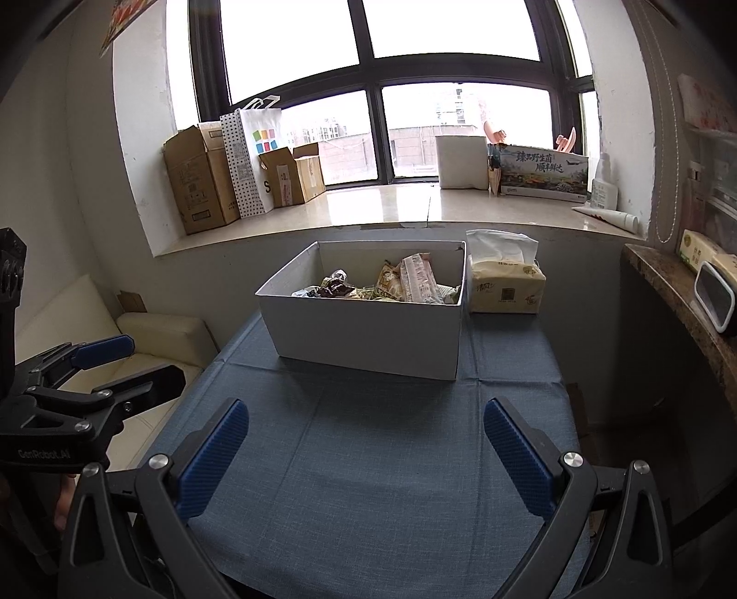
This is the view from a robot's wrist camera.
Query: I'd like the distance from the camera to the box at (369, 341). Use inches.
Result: About 14.3 inches.
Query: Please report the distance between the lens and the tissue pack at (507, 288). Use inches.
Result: Looks like 16.9 inches.
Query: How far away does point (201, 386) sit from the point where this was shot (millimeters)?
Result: Roughly 415 millimeters from the viewpoint.
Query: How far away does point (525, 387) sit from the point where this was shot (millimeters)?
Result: Estimated at 324 millimeters.
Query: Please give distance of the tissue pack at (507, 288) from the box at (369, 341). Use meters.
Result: Just about 0.254 meters.
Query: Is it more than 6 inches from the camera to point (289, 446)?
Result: Yes.
